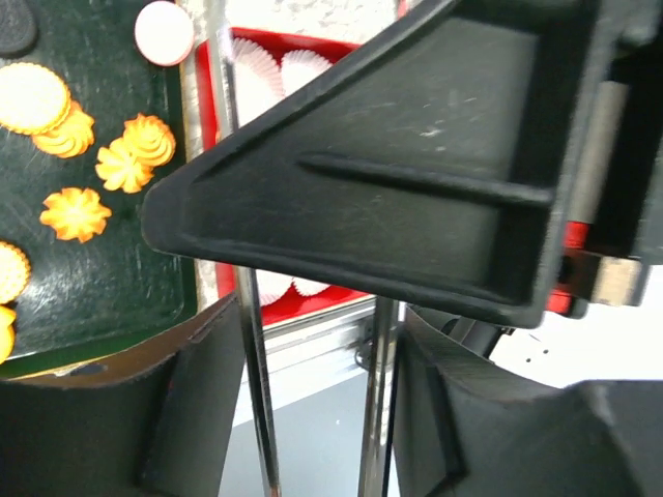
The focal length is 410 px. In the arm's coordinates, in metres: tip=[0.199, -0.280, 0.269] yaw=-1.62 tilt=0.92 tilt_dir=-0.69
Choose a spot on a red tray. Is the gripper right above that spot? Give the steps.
Red tray: pixel (293, 305)
Where the gripper would land: (142, 226)
Offset right in the image ≈ 0.128 m
Offset up in the image ≈ -0.085 m
Image right, in the arm's axes = (cos(yaw), sin(yaw)) = (cos(-1.62), sin(-1.62)) = (-0.049, -0.999)
Image up, in the arm's axes = (-sin(yaw), cos(yaw)) = (0.999, -0.049)
Move = offset right · image right + offset up · image up = 0.128 · (-0.049, -0.999) + (-0.085) · (0.999, -0.049) = (-0.091, -0.124) m
Goal = tip + move = (0.199, -0.280) + (-0.091, -0.124) = (0.108, -0.404) m
Distance to move = √((-0.091)² + (-0.124)²) = 0.154 m
Lined up (within 0.02 m)? 0.154 ≥ 0.02, so no
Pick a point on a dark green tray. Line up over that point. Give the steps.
Dark green tray: pixel (99, 295)
Where the gripper would land: (142, 226)
Offset right in the image ≈ -0.037 m
Offset up in the image ≈ -0.056 m
Image right, in the arm's axes = (cos(yaw), sin(yaw)) = (cos(-1.62), sin(-1.62)) = (-0.049, -0.999)
Image up, in the arm's axes = (-sin(yaw), cos(yaw)) = (0.999, -0.049)
Move = offset right · image right + offset up · image up = -0.037 · (-0.049, -0.999) + (-0.056) · (0.999, -0.049) = (-0.054, 0.040) m
Goal = tip + move = (0.199, -0.280) + (-0.054, 0.040) = (0.145, -0.240) m
Distance to move = √((-0.054)² + 0.040²) = 0.067 m
Already lined up (within 0.02 m)? 0.067 ≥ 0.02, so no
